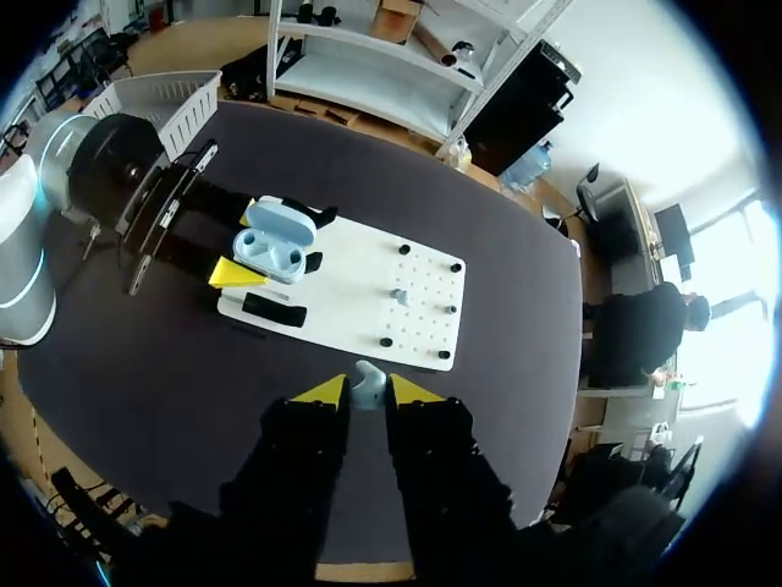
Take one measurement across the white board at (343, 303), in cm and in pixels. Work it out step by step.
Actual span ~ 15.7 cm
Edges: (331, 347), (366, 225)
Span in the image = sqrt((366 - 331)**2 + (347 - 225)**2) = 127 px
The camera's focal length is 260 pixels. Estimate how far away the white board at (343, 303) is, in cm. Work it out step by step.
Distance from the camera = focal length * actual span / span in the image = 260 * 15.7 / 127 = 32.1 cm
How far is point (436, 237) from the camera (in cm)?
36.6
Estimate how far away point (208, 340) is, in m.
0.242
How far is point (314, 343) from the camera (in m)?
0.279
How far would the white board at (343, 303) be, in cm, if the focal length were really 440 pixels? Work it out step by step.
Distance from the camera = focal length * actual span / span in the image = 440 * 15.7 / 127 = 54.4 cm
